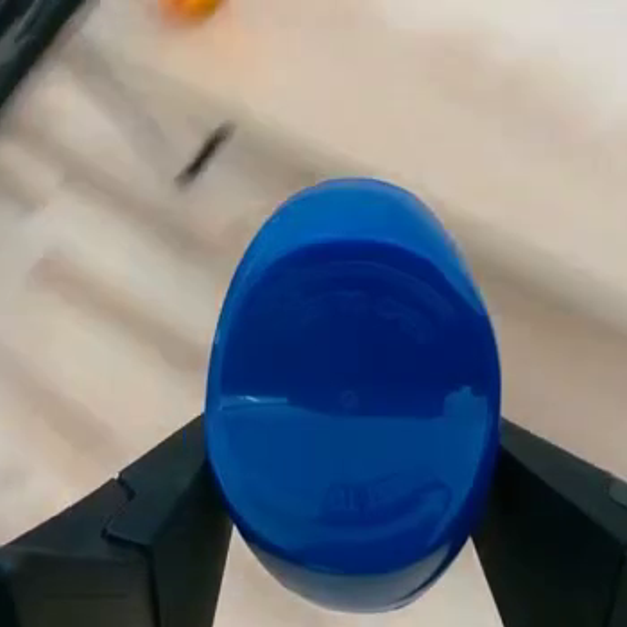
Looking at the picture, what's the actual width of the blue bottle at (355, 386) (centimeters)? 4 cm.
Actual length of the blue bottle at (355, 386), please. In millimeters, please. 67 mm.
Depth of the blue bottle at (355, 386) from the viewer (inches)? 3 in.
